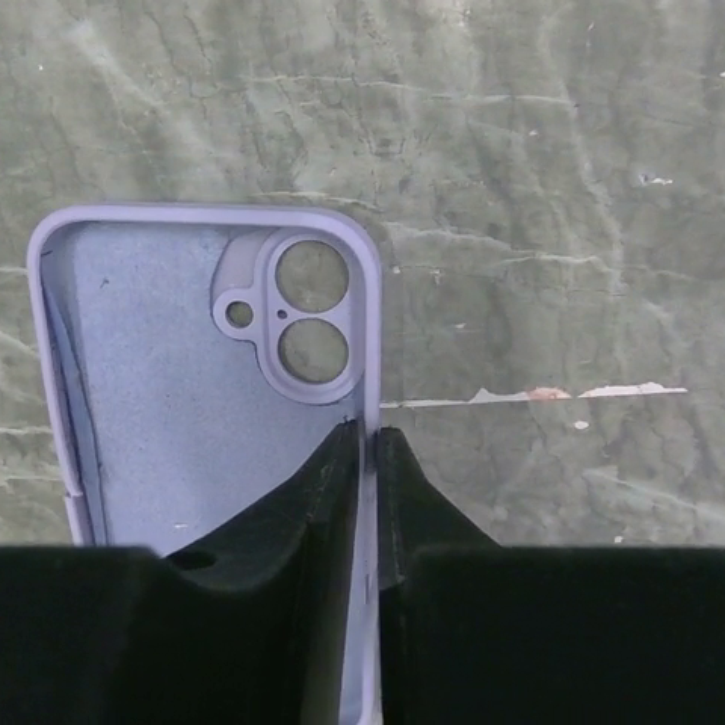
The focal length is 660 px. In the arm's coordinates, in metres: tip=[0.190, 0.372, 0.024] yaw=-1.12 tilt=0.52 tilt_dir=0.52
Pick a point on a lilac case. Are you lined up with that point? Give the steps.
Lilac case: pixel (189, 422)
Spot straight below the gripper: (369, 423)
Offset right in the image ~ -0.043 m
Offset up in the image ~ 0.000 m
Image right, in the arm's axes = (cos(yaw), sin(yaw)) = (cos(-1.12), sin(-1.12)) = (0.436, -0.900)
Image up, in the arm's axes = (-sin(yaw), cos(yaw)) = (0.900, 0.436)
Move = offset right * image right + offset up * image up = -0.043 * (0.436, -0.900) + 0.000 * (0.900, 0.436) = (-0.019, 0.039) m
New position = tip + move = (0.190, 0.372) + (-0.019, 0.039) = (0.171, 0.411) m
Distance to move = sqrt((-0.019)**2 + 0.039**2) = 0.043 m
Lined up (within 0.02 m)? 0.043 >= 0.02, so no
